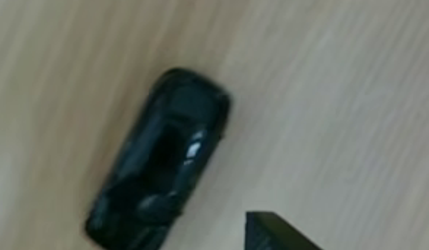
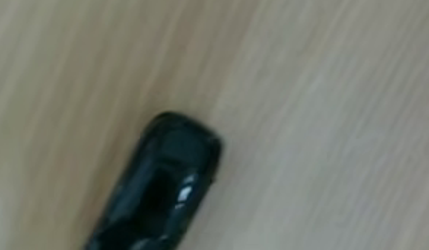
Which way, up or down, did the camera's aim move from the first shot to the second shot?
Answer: Up
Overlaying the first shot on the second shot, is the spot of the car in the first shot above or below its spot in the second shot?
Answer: Above
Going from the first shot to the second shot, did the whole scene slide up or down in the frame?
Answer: Down
